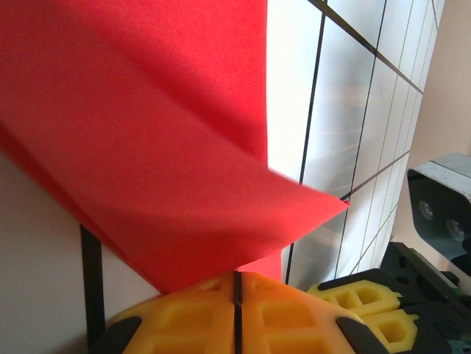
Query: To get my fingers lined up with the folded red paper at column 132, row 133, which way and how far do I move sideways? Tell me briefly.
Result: For the folded red paper at column 132, row 133: 2.1 cm to the left.
